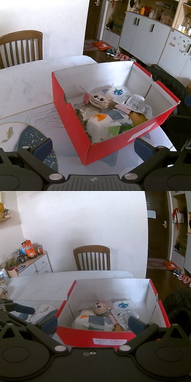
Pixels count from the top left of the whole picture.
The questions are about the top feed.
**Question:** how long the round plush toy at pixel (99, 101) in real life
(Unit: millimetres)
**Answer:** 53 millimetres

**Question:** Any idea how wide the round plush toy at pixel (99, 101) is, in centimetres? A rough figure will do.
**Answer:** 3 centimetres

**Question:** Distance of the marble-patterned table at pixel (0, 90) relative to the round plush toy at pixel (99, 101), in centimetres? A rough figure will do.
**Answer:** 36 centimetres

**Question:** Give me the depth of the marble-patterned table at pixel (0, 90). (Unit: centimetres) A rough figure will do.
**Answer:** 37 centimetres

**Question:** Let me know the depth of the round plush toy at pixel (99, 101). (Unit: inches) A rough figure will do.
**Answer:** 12 inches

